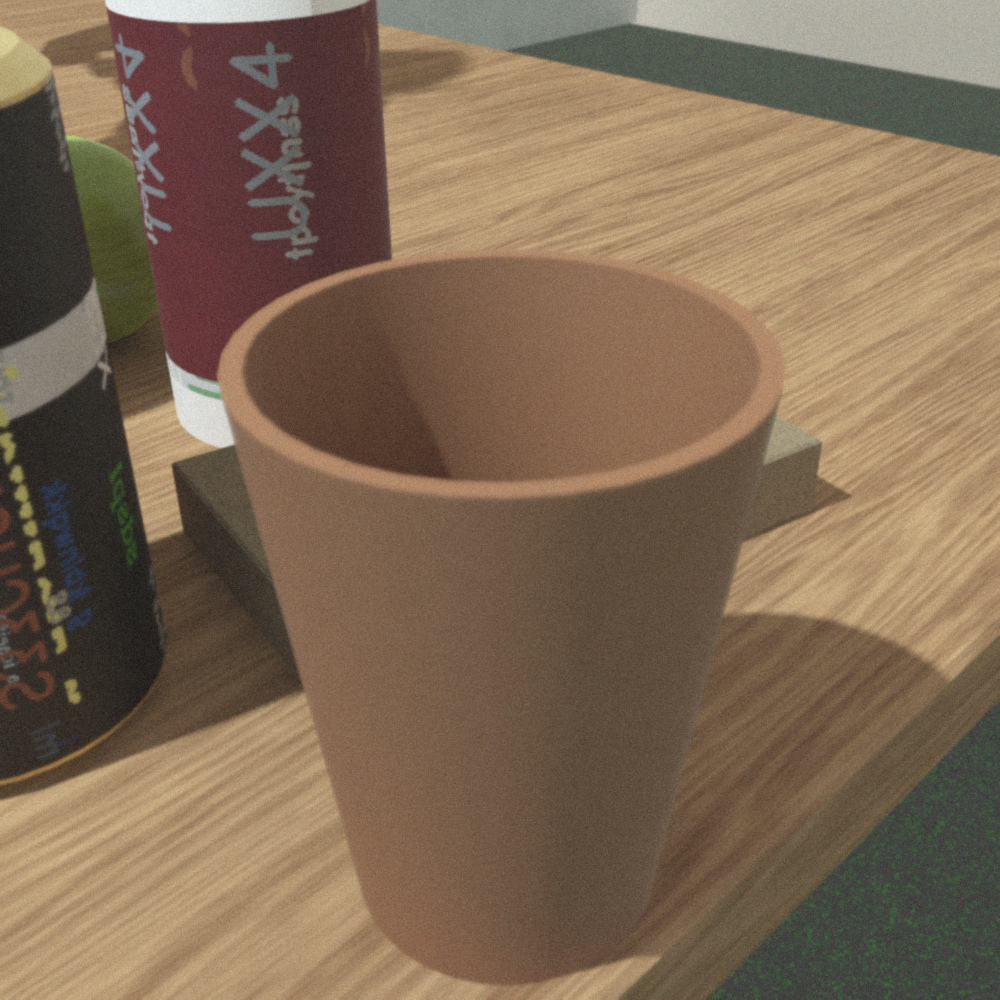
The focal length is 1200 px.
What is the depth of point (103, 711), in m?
0.221
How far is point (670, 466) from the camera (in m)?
0.128
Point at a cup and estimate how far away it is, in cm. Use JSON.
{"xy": [497, 603], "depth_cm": 13.3}
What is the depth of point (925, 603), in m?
0.262
